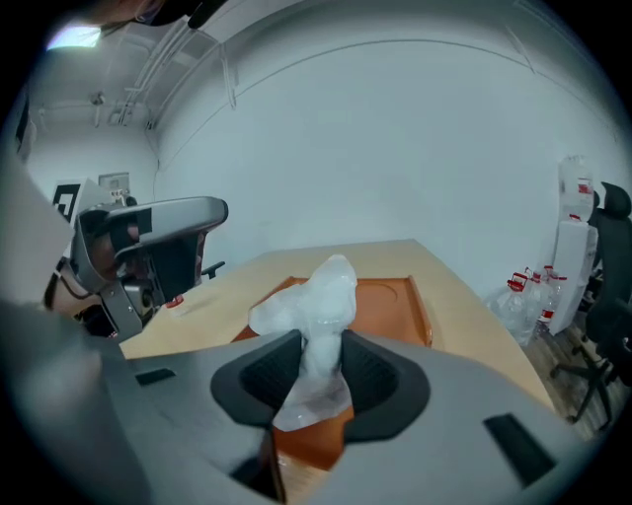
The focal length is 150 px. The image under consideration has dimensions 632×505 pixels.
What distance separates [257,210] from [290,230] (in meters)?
0.327

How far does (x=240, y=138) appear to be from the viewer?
941 mm

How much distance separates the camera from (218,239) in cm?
133.0

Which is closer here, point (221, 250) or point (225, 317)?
point (225, 317)

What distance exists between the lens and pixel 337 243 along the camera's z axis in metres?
0.972

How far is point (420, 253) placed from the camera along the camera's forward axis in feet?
1.843

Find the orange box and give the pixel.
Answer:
(400, 301)

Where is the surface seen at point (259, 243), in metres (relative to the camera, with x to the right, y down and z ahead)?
(-0.480, -0.093, 1.176)

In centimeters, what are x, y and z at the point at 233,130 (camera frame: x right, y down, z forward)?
(-70.1, -103.4, 93.3)

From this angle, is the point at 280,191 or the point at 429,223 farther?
the point at 280,191

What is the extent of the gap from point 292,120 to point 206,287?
3.701ft

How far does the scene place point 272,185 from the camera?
992 millimetres

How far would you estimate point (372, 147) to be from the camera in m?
0.730

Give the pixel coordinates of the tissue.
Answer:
(318,297)

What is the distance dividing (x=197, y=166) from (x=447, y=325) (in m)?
2.035

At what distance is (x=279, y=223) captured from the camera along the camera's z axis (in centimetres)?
106.4

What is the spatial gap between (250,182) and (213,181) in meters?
0.473

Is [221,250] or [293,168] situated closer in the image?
[293,168]

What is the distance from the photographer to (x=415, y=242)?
73.6cm
